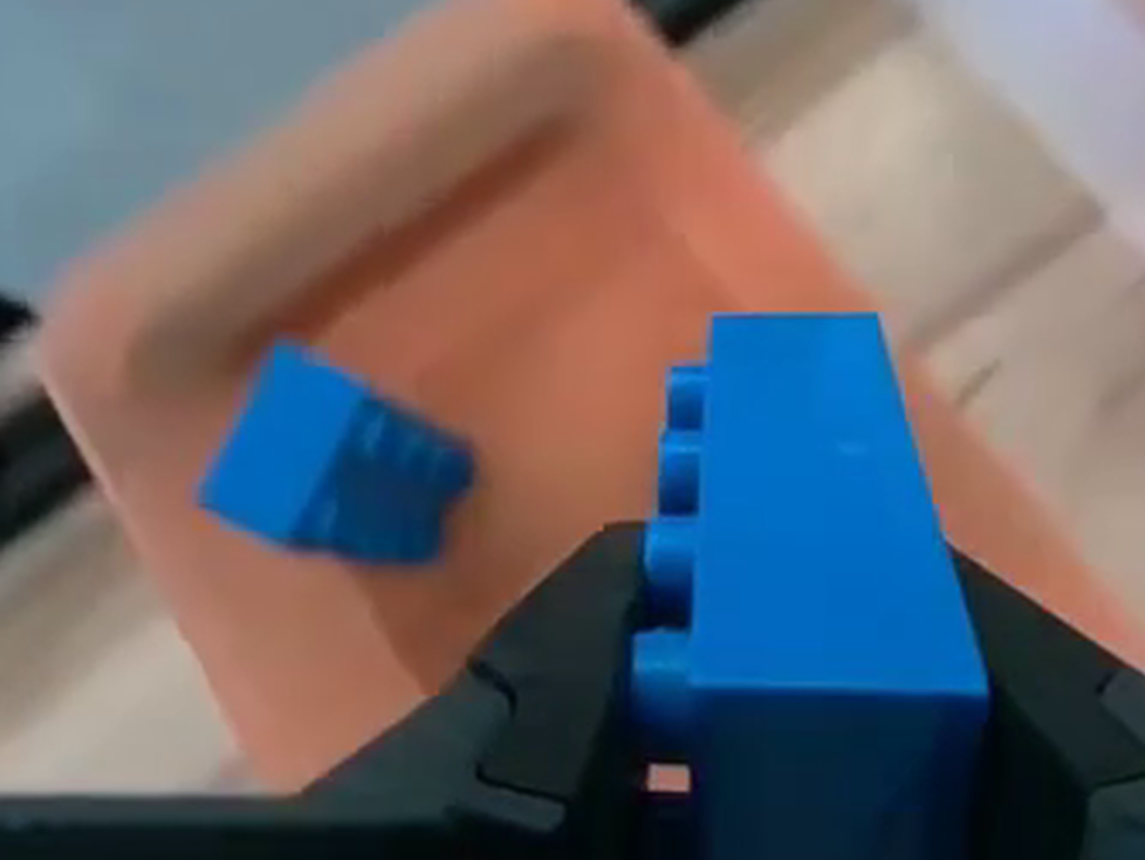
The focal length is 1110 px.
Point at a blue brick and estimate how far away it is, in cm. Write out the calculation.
Location: (814, 587)
Edges: (635, 654), (982, 654)
Span in the image = 982 - 635 = 347 px
Physical span ~ 2.4 cm
Depth = focal length * physical span / span in the image = 1110 * 2.4 / 347 = 7.7 cm
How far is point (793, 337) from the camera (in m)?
0.123
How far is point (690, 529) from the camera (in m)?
0.091
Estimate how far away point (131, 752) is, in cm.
25.5
